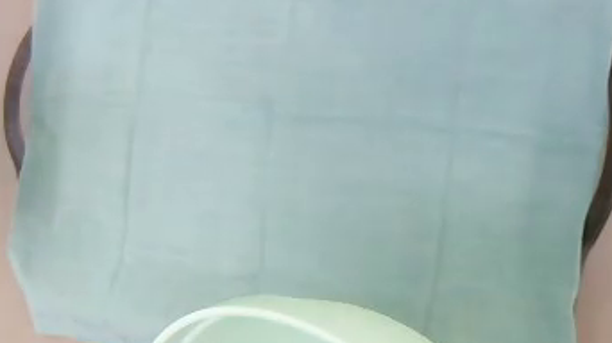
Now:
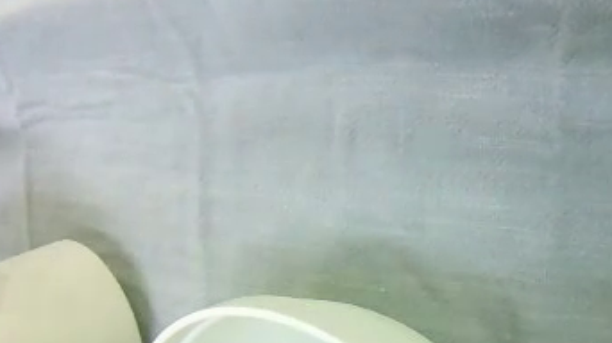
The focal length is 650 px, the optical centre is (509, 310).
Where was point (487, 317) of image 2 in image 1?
[445, 42]
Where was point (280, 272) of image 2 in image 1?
[336, 27]
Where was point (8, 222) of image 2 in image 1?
[121, 20]
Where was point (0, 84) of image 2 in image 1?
out of view
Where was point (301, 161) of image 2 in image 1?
out of view
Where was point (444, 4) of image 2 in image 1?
out of view
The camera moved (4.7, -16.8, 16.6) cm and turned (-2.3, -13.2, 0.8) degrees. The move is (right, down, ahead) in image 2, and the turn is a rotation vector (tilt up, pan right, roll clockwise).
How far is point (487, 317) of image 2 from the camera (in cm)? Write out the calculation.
Match in image 1: (445, 42)
Lens distortion: too large to triangulate
Depth ≈ 17.3 cm
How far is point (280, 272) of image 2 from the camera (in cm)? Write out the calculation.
Match in image 1: (336, 27)
Lens distortion: too large to triangulate
Depth ≈ 18.9 cm
